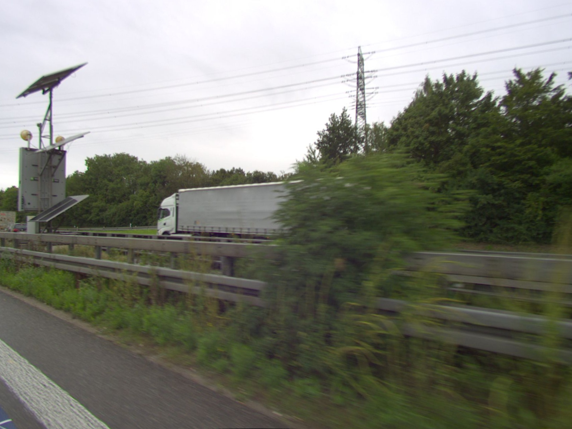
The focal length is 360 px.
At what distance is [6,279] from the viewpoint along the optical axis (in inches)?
324

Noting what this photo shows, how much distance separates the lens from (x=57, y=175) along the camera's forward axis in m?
12.0

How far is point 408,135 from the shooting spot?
92.6 feet

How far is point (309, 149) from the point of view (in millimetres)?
36685

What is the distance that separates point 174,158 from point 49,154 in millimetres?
59352

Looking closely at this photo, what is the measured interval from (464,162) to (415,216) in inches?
930

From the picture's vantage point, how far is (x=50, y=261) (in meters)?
7.89

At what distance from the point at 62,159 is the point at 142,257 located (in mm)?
6801

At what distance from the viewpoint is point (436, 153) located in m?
30.7

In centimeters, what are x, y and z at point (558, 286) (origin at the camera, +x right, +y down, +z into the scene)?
(171, 44, 239)

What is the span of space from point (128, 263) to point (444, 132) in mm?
28640

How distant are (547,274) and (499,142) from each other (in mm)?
24009

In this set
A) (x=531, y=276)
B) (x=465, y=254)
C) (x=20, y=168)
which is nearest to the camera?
(x=531, y=276)

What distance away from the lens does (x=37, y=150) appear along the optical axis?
11263 millimetres

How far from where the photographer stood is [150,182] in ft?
240

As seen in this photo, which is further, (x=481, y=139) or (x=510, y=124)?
(x=481, y=139)

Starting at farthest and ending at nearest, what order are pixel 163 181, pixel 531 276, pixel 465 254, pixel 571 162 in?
pixel 163 181
pixel 571 162
pixel 465 254
pixel 531 276

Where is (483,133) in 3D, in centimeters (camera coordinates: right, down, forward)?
(1324, -532, 2520)

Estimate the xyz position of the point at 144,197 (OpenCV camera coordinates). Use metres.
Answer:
(-28.84, -3.31, 70.75)

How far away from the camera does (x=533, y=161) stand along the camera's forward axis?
867 inches

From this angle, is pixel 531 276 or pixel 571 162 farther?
pixel 571 162

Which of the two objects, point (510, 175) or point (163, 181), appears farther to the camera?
point (163, 181)

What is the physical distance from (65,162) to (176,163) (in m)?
58.6
